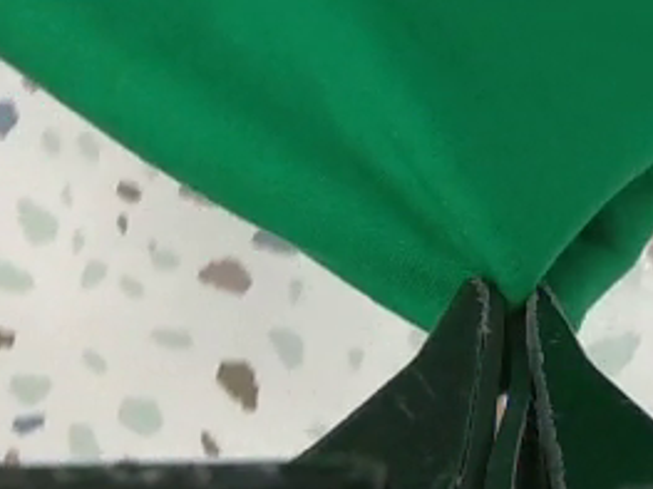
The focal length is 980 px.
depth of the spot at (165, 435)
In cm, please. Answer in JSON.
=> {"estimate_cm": 38.0}
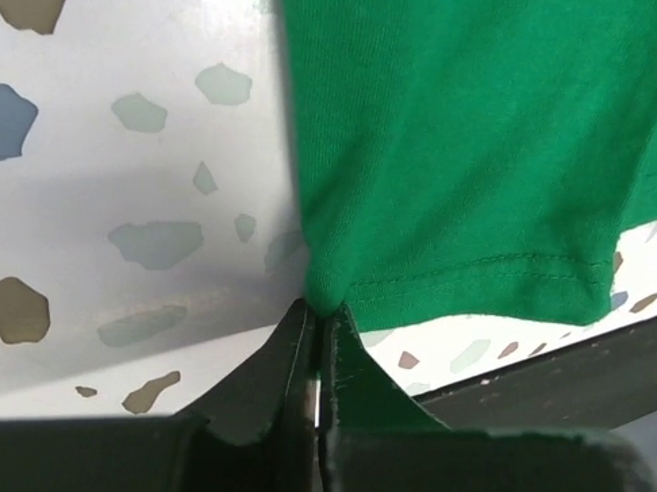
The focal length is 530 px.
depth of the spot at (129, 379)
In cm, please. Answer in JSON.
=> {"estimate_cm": 14.5}
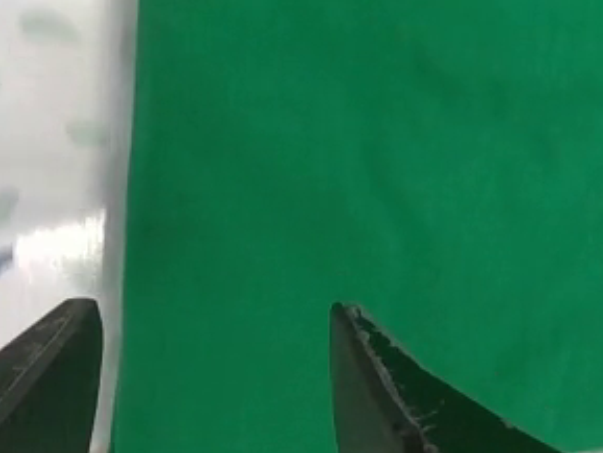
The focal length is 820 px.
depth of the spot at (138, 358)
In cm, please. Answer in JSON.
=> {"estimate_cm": 22.2}
